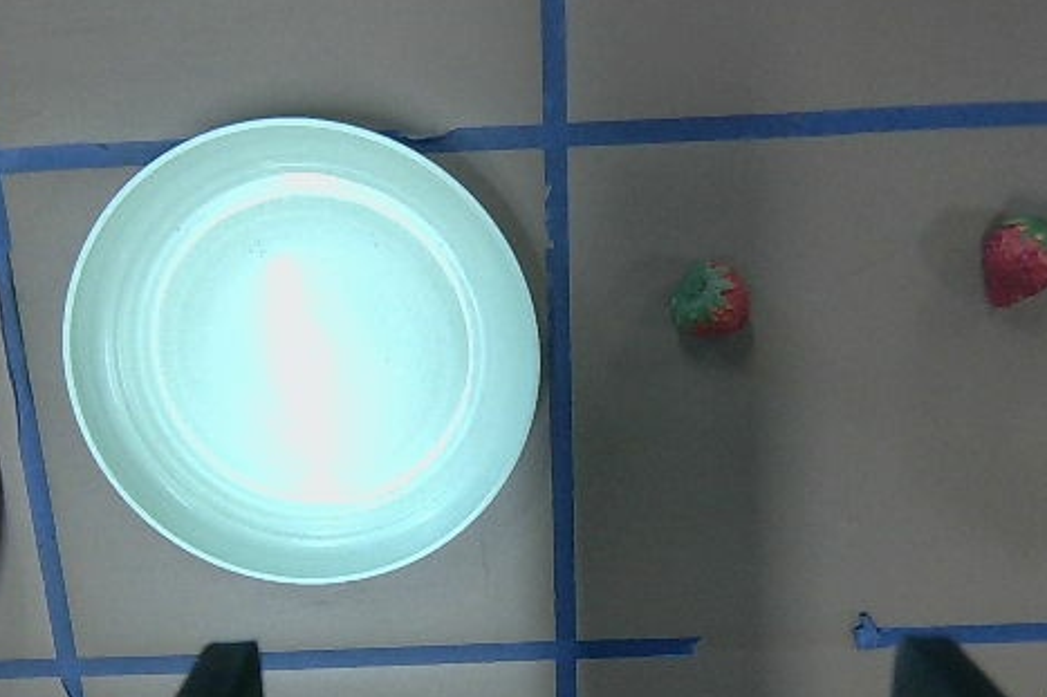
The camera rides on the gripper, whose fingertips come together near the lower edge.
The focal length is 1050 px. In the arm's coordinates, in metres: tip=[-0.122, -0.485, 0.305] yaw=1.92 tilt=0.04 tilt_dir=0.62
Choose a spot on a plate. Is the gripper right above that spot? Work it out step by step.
Plate: pixel (299, 319)
Going straight down, the gripper lands at: (534, 340)
Offset right in the picture ≈ -0.100 m
Offset up in the picture ≈ 0.008 m
Picture right, in the arm's axes = (cos(yaw), sin(yaw)) = (cos(1.92), sin(1.92)) = (-0.342, 0.940)
Picture up, in the arm's axes = (-sin(yaw), cos(yaw)) = (-0.940, -0.342)
Move = offset right × picture right + offset up × picture up = -0.100 × (-0.342, 0.940) + 0.008 × (-0.940, -0.342) = (0.027, -0.097) m
Goal = tip + move = (-0.122, -0.485) + (0.027, -0.097) = (-0.095, -0.582) m
Distance to move = √(0.027² + (-0.097)²) = 0.101 m
Lined up (within 0.02 m)? 0.101 ≥ 0.02, so no
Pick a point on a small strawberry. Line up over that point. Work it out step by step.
Small strawberry: pixel (1027, 249)
Going straight down, the gripper lands at: (534, 340)
Offset right in the picture ≈ 0.198 m
Offset up in the picture ≈ 0.034 m
Picture right, in the arm's axes = (cos(yaw), sin(yaw)) = (cos(1.92), sin(1.92)) = (-0.342, 0.940)
Picture up, in the arm's axes = (-sin(yaw), cos(yaw)) = (-0.940, -0.342)
Move = offset right × picture right + offset up × picture up = 0.198 × (-0.342, 0.940) + 0.034 × (-0.940, -0.342) = (-0.100, 0.174) m
Goal = tip + move = (-0.122, -0.485) + (-0.100, 0.174) = (-0.222, -0.311) m
Distance to move = √((-0.100)² + 0.174²) = 0.201 m
Lined up before the move (within 0.02 m)? 0.201 ≥ 0.02, so no
